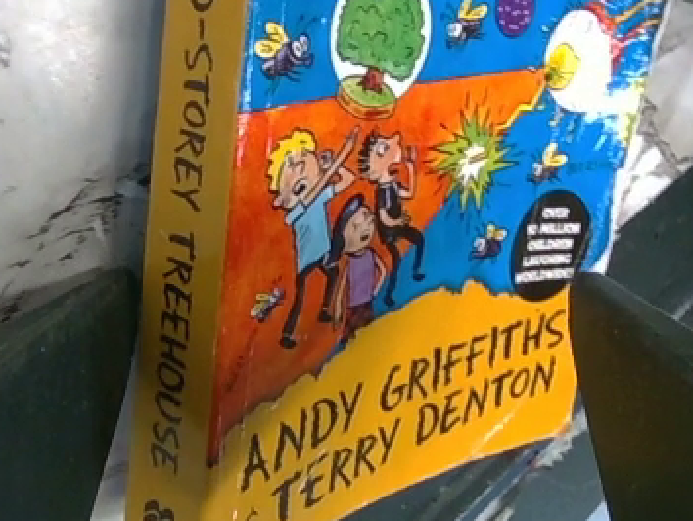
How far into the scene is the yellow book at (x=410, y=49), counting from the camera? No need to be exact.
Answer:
approx. 0.16 metres
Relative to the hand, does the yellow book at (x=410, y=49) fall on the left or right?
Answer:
right
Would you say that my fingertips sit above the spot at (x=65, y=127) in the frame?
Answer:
no
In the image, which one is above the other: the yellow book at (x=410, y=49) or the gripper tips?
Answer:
the yellow book at (x=410, y=49)
